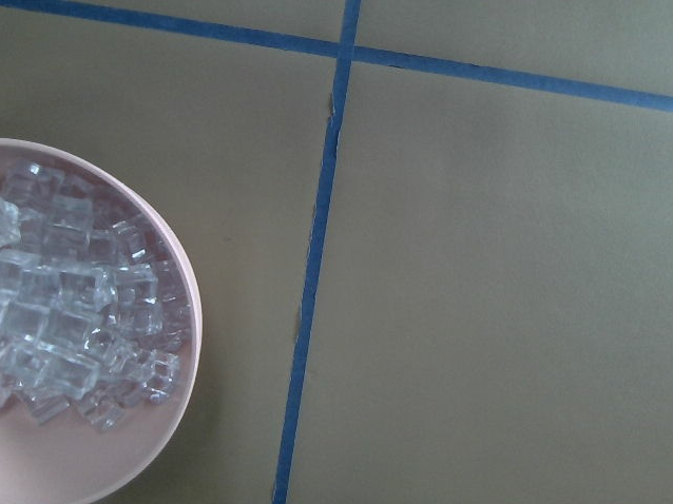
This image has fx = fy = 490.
**Question:** What is the depth value of the surface at x=82, y=114? No need to be exact. Reply in plain English.
**Answer:** The distance from the camera to the surface at x=82, y=114 is 334 mm.

**Question:** How far does the camera sit from the surface at x=125, y=21? No need to be exact. Reply in plain English.
**Answer:** The distance from the camera to the surface at x=125, y=21 is 329 mm.

**Question:** The surface at x=616, y=22 is how far from the camera? No need to be exact. Reply in plain English.
**Answer:** In this image, the depth of the surface at x=616, y=22 is roughly 333 mm.

**Question:** Estimate the distance from the camera to the surface at x=563, y=189. No need to be exact. Reply in plain English.
**Answer:** Along the camera's viewing axis, the surface at x=563, y=189 is 345 mm out.

**Question:** Depth of the surface at x=529, y=478 from the viewer? No need to be exact. Reply in plain English.
**Answer:** The surface at x=529, y=478 has a depth from the camera of 367 mm.

**Question:** What's the camera depth reading for the surface at x=585, y=311? No need to be exact. Reply in plain English.
**Answer:** Seen from the camera, the surface at x=585, y=311 lies at a depth of 355 mm.

**Question:** How much is the distance from the surface at x=82, y=114 to the surface at x=529, y=478? No need to be exact. Reply in plain English.
**Answer:** Taking depth into account, the surface at x=82, y=114 and the surface at x=529, y=478 are 416 mm apart.

**Question:** Distance of the surface at x=106, y=103 from the lens? No need to be exact. Reply in plain English.
**Answer:** The surface at x=106, y=103 is at a depth of 334 mm.

